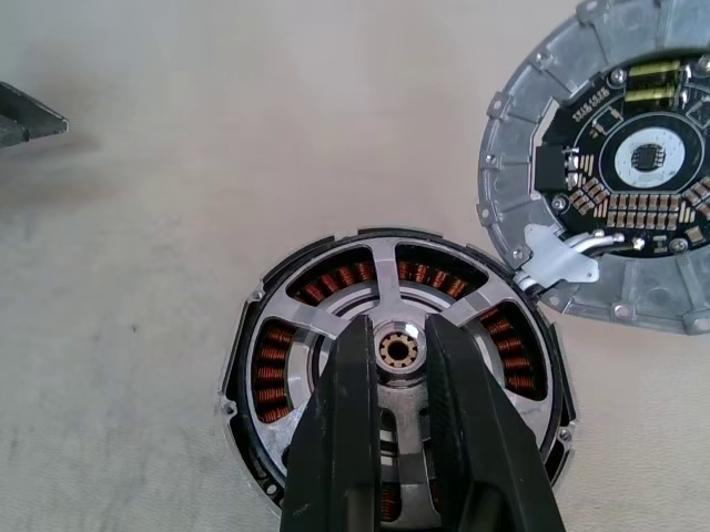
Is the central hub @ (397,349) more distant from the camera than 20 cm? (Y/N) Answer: N
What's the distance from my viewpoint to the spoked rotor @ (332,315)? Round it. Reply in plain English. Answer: In this image, the depth of the spoked rotor @ (332,315) is roughly 10 cm.
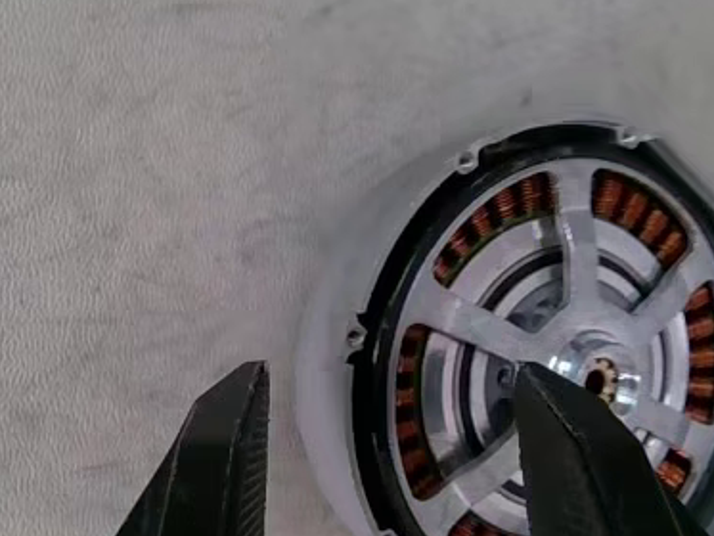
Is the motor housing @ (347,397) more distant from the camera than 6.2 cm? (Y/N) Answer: Y
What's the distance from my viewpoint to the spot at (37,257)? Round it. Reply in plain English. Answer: In this image, the depth of the spot at (37,257) is roughly 13 cm.
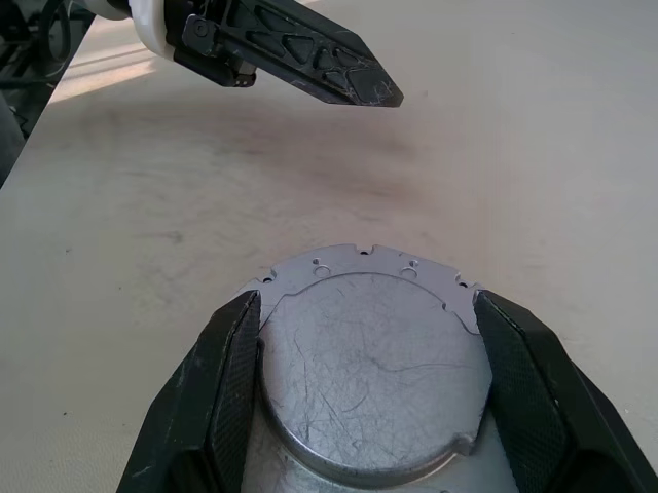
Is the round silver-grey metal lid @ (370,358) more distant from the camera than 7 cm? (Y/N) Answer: Y
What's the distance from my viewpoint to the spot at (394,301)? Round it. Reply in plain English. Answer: In this image, the depth of the spot at (394,301) is roughly 10 cm.
